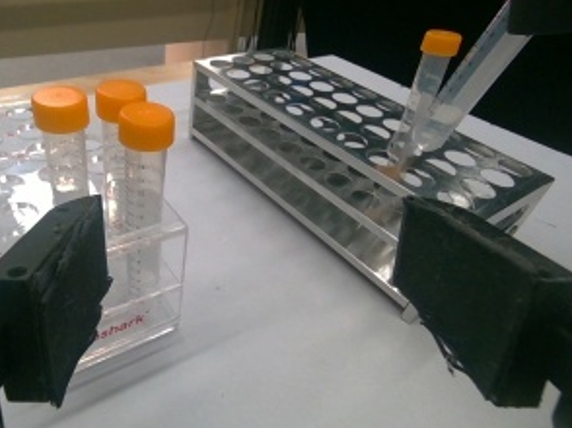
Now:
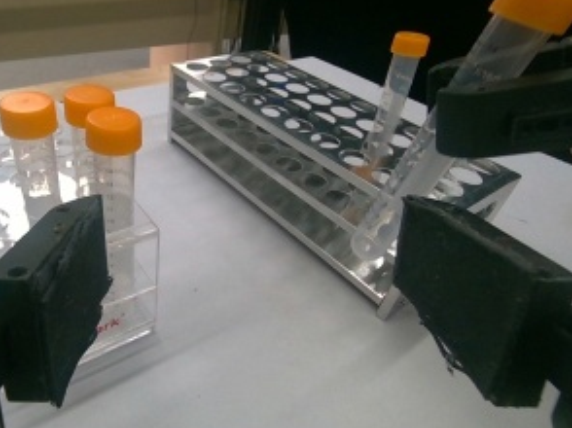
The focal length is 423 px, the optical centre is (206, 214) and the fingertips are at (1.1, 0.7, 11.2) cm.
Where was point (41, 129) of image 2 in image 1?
[73, 123]
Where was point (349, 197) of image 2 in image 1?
[373, 197]
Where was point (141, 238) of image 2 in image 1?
[168, 235]
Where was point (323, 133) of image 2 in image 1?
[349, 132]
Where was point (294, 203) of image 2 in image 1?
[316, 202]
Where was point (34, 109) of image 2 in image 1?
[67, 104]
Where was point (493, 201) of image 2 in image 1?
[523, 204]
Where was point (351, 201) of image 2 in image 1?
[375, 201]
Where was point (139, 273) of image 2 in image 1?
[164, 270]
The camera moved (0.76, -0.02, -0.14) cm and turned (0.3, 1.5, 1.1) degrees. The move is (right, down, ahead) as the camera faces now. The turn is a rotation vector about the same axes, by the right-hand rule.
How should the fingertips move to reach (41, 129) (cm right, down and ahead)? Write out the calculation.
Match in image 1: (73, 123)
Lens distortion: small
Without the rotation = (73, 123) rotated by (-0.3, -1.5, -1.1) degrees = (59, 127)
Shift in x = 59 - 41 = 18 px
Pixels from centre = 59 - 206 = -147 px
Depth = (focal length * move right - pixels from centre * move ahead) / shift = (423 * 0.76 - (-147) * (-0.14)) / 18 = (321.48 - 20.58) / 18 = 300.9 / 18 = 16.7 cm
Right of the camera = (x - centre x) * depth / focal length = (41 - 206) * 16.7 / 423 = -6.5 cm
Down from the camera = (y - centre y) * depth / focal length = (129 - 214) * 16.7 / 423 = -3.4 cm
From the fingertips = (right, down, depth) - fingertips = (-6.5, -3.4, 16.7) - (1.1, 0.7, 11.2) = (-7.6, -4.1, 5.5) cm
If I closed now, would that point be between the fingertips? no
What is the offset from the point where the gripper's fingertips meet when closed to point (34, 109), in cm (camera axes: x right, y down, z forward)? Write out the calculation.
Match in image 1: (67, 104)
Lens distortion: small
Without the rotation = (67, 104) rotated by (-0.3, -1.5, -1.1) degrees = (53, 108)
Shift in x = 53 - 34 = 19 px
Pixels from centre = 53 - 206 = -153 px
Depth = (focal length * move right - pixels from centre * move ahead) / shift = (423 * 0.76 - (-153) * (-0.14)) / 19 = (321.48 - 21.42) / 19 = 300.06 / 19 = 15.8 cm
Right of the camera = (x - centre x) * depth / focal length = (34 - 206) * 15.8 / 423 = -6.4 cm
Down from the camera = (y - centre y) * depth / focal length = (109 - 214) * 15.8 / 423 = -3.9 cm
From the fingertips = (right, down, depth) - fingertips = (-6.4, -3.9, 15.8) - (1.1, 0.7, 11.2) = (-7.5, -4.6, 4.6) cm
If I closed now, would that point be between the fingertips? no
